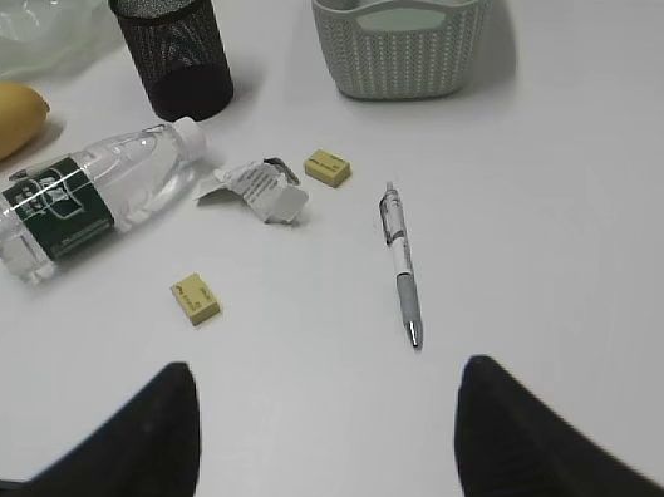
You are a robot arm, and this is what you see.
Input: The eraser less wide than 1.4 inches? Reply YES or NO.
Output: YES.
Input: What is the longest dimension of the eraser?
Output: It comes to about 1.3 inches.
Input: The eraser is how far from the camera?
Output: About 16.5 inches from the camera.
